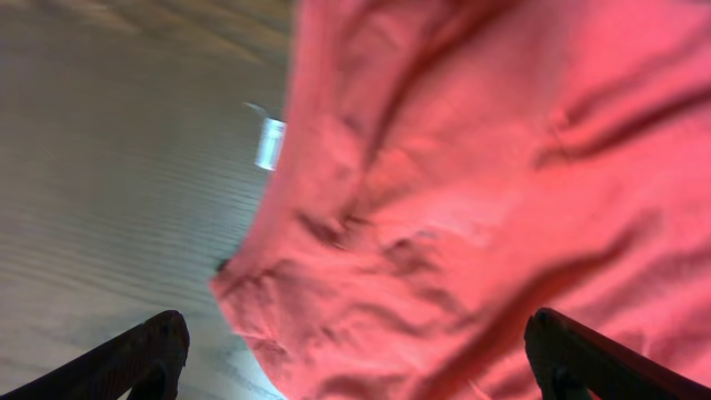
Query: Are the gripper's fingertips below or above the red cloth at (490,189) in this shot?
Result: Below.
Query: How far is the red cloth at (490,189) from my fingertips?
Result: 18.2 cm.
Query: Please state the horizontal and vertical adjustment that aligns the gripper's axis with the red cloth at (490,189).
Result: Right by 9.1 cm, down by 3.0 cm.
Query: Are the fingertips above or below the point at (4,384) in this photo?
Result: Above.
